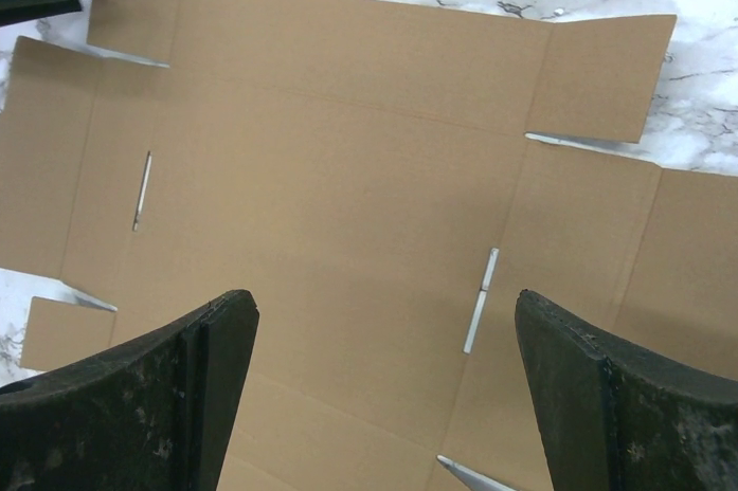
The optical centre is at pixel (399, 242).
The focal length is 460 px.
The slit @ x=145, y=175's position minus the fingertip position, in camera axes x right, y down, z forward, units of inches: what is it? (-7.1, -2.7, 7.3)
